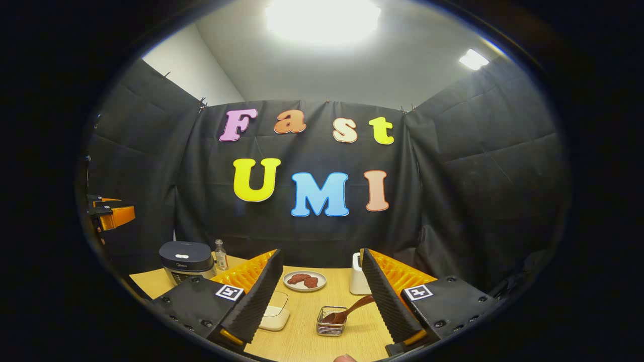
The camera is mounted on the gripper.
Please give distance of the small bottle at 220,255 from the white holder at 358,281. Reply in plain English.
25.9 inches

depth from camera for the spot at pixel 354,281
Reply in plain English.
Looks like 19.5 inches.

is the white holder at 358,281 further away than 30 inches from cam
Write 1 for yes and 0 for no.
0

